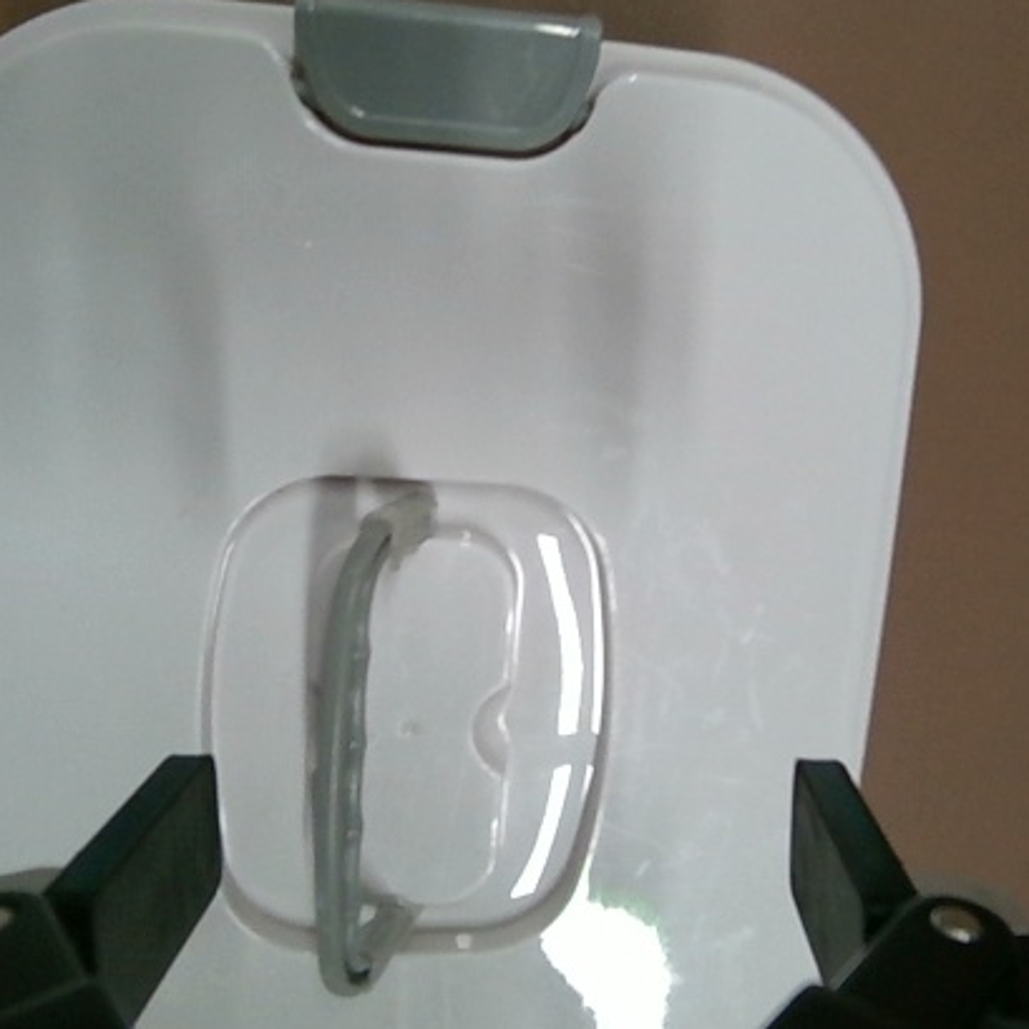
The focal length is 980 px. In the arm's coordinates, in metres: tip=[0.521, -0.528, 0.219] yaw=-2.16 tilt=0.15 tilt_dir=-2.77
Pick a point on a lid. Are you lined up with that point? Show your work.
Lid: pixel (426, 469)
Going straight down, the gripper lands at: (487, 648)
Error right in the picture ≈ -0.013 m
Error up in the picture ≈ 0.044 m
Picture right, in the arm's axes = (cos(yaw), sin(yaw)) = (cos(-2.16), sin(-2.16)) = (-0.556, -0.831)
Picture up, in the arm's axes = (-sin(yaw), cos(yaw)) = (0.831, -0.556)
Move = error right · picture right + error up · picture up = -0.013 · (-0.556, -0.831) + 0.044 · (0.831, -0.556) = (0.044, -0.014) m
New position = tip + move = (0.521, -0.528) + (0.044, -0.014) = (0.565, -0.542) m
Distance to move = √(0.044² + (-0.014)²) = 0.046 m
Lined up (within 0.02 m)? 0.046 ≥ 0.02, so no
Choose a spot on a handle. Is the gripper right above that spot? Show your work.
Handle: pixel (353, 949)
Going straight down, the gripper lands at: (487, 648)
Error right in the picture ≈ -0.033 m
Error up in the picture ≈ -0.062 m
Picture right, in the arm's axes = (cos(yaw), sin(yaw)) = (cos(-2.16), sin(-2.16)) = (-0.556, -0.831)
Picture up, in the arm's axes = (-sin(yaw), cos(yaw)) = (0.831, -0.556)
Move = error right · picture right + error up · picture up = -0.033 · (-0.556, -0.831) + (-0.062) · (0.831, -0.556) = (-0.033, 0.062) m
New position = tip + move = (0.521, -0.528) + (-0.033, 0.062) = (0.488, -0.466) m
Distance to move = √((-0.033)² + 0.062²) = 0.070 m
Lined up (within 0.02 m)? 0.070 ≥ 0.02, so no
